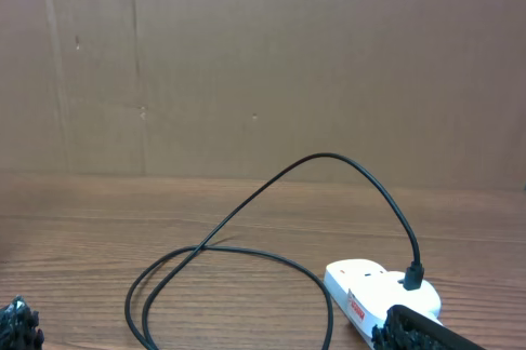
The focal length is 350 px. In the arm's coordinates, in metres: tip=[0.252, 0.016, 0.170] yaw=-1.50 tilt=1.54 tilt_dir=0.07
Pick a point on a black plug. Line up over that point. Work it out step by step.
Black plug: pixel (416, 270)
Going straight down, the gripper lands: below the image
Error right in the image ~ 0.161 m
Error up in the image ~ 0.154 m
Image right, in the arm's axes = (cos(yaw), sin(yaw)) = (cos(-1.50), sin(-1.50)) = (0.071, -0.997)
Image up, in the arm's axes = (-sin(yaw), cos(yaw)) = (0.997, 0.071)
Move = error right * image right + error up * image up = 0.161 * (0.071, -0.997) + 0.154 * (0.997, 0.071) = (0.165, -0.150) m
Goal = tip + move = (0.252, 0.016) + (0.165, -0.150) = (0.417, -0.134) m
Distance to move = sqrt(0.165**2 + (-0.150)**2) = 0.223 m
Lined up before the move (within 0.02 m)? 0.223 >= 0.02, so no
